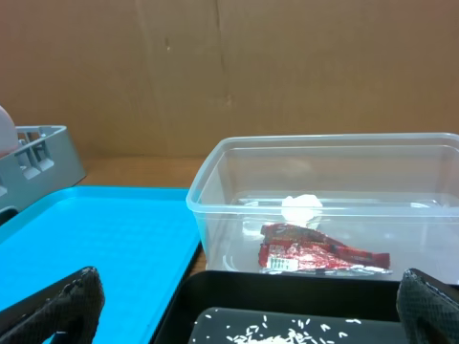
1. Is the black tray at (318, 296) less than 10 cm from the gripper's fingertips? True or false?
False
